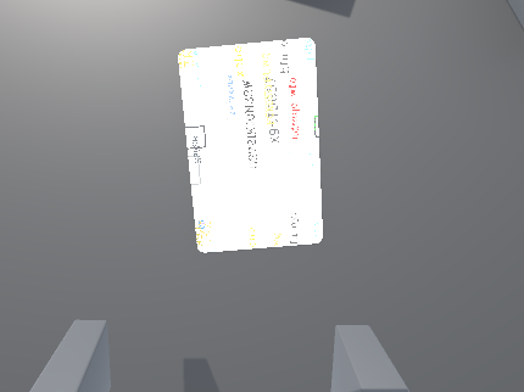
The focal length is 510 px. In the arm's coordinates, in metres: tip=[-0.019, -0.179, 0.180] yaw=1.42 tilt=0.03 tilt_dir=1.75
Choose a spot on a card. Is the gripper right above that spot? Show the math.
Card: at (253, 144)
Where the gripper would land: (216, 243)
Gap right in the picture ≈ 0.015 m
Gap up in the picture ≈ 0.044 m
Picture right, in the arm's axes = (cos(yaw), sin(yaw)) = (cos(1.42), sin(1.42)) = (0.150, 0.989)
Picture up, in the arm's axes = (-sin(yaw), cos(yaw)) = (-0.989, 0.150)
Move = gap right × picture right + gap up × picture up = 0.015 × (0.150, 0.989) + 0.044 × (-0.989, 0.150) = (-0.041, 0.021) m
Target = tip + move = (-0.019, -0.179) + (-0.041, 0.021) = (-0.060, -0.158) m
Distance to move = √((-0.041)² + 0.021²) = 0.046 m
Lined up (within 0.02 m)? 0.046 ≥ 0.02, so no
